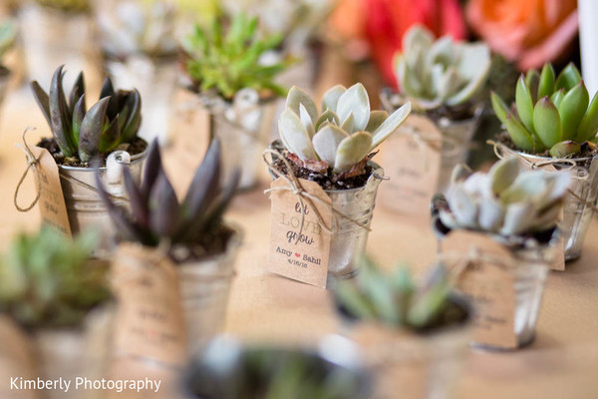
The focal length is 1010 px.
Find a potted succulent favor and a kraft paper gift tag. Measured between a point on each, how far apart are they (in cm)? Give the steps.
Potted succulent favor: pixel (183, 237), depth ≈ 43.9 cm
Kraft paper gift tag: pixel (148, 305), depth ≈ 43.2 cm
Offset in the image plane ≈ 3.2 cm
Depth offset = 43.9 - 43.2 = 0.7 cm
Distance = √(offset in the image plane² + depth offset²) = √(3.2² + 0.7²) = 3.3 cm
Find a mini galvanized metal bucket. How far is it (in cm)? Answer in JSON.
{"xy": [91, 200], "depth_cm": 50.7}
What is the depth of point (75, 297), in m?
0.401
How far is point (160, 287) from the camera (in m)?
0.425
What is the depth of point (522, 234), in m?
0.454
